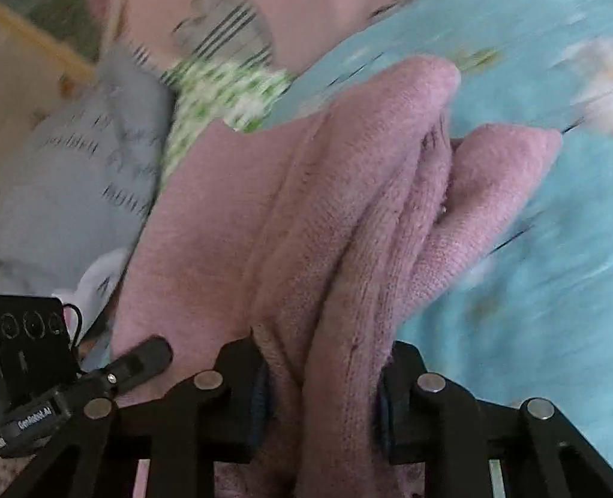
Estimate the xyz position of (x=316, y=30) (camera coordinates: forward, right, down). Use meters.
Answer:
(0.446, 0.012, -0.299)

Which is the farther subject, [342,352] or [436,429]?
[342,352]

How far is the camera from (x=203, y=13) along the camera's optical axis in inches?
18.44

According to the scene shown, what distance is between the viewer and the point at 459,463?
0.179 feet

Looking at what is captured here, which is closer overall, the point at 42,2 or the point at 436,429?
the point at 436,429

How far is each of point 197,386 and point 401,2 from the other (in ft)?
1.421

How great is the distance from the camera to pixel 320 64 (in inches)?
18.26

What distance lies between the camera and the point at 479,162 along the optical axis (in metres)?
0.120

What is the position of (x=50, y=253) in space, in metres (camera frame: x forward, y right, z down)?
(0.539, -0.451, 0.016)

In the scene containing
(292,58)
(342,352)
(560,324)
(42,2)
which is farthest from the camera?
(42,2)

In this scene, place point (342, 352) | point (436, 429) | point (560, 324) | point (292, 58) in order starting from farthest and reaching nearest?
point (292, 58)
point (560, 324)
point (342, 352)
point (436, 429)

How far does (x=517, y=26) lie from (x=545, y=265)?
17.8 centimetres

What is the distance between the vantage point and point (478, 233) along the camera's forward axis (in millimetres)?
111

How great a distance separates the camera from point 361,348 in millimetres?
87

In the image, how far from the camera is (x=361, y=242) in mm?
98

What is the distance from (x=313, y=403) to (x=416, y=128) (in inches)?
3.35

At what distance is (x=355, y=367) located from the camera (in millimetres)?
86

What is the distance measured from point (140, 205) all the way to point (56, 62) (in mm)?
1105

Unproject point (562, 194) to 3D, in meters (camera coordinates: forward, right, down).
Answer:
(0.168, 0.141, -0.028)

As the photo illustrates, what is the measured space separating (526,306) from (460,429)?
0.135m

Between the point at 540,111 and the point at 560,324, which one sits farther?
the point at 540,111

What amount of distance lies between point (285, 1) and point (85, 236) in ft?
1.652

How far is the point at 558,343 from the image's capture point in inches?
5.72
